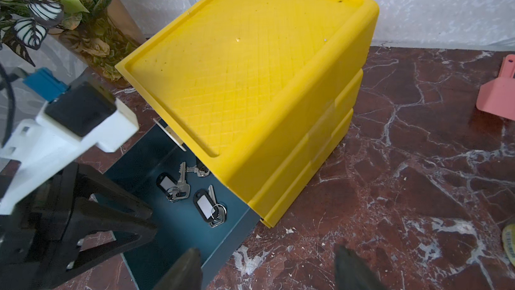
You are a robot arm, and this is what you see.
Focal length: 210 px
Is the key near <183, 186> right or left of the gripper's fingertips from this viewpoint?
left

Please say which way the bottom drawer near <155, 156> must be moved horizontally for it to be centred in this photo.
right

